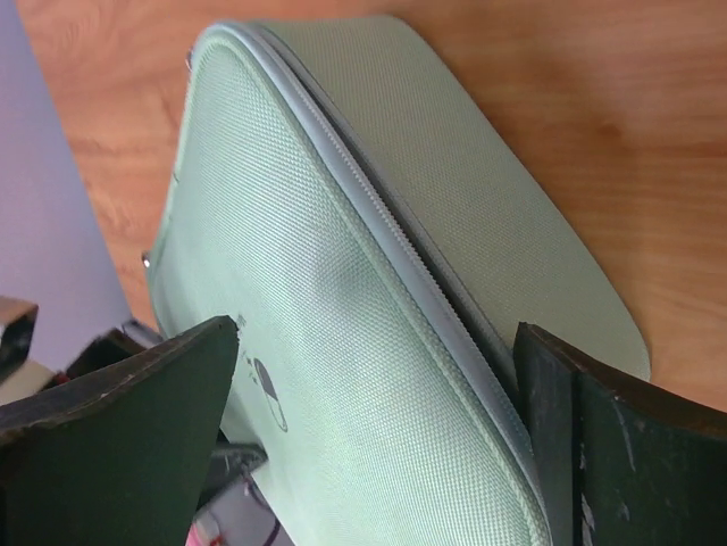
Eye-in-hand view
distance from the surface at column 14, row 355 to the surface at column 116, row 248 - 42.4cm
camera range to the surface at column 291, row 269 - 17.8cm
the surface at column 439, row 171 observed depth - 17.0cm
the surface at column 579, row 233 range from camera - 20.1cm
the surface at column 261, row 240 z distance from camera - 18.8cm
